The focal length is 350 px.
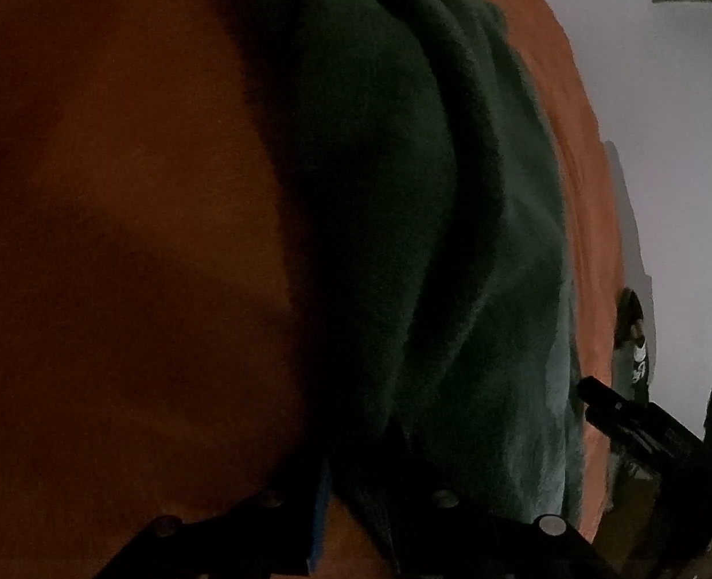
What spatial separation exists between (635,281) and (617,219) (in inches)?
15.46

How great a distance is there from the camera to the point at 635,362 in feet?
2.02

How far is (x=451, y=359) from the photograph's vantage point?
0.13 m

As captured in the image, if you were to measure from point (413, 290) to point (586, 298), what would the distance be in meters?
0.43

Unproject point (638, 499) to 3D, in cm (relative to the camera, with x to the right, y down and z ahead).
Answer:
(129.4, 88.0, 99.1)

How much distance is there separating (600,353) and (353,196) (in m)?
0.60

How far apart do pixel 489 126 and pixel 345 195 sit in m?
0.07

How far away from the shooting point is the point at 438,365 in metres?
0.13

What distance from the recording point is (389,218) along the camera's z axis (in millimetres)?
112

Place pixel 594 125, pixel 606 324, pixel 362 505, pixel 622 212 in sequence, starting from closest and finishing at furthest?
pixel 362 505 → pixel 606 324 → pixel 594 125 → pixel 622 212

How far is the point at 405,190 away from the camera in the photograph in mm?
113

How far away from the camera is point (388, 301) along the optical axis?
0.11m

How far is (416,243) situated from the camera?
0.12m

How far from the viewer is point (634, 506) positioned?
969mm

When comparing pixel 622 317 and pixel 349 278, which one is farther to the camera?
pixel 622 317

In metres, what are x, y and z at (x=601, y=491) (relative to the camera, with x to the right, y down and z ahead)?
(0.633, 0.485, 0.628)

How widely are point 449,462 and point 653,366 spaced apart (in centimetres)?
150.6

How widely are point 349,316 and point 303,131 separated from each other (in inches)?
2.48

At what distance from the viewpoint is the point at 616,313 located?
0.68m

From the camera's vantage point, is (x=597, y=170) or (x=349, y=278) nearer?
(x=349, y=278)

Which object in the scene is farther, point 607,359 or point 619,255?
point 619,255

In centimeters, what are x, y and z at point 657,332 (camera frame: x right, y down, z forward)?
(117.7, 11.6, 100.5)

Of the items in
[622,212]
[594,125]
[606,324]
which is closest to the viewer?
[606,324]
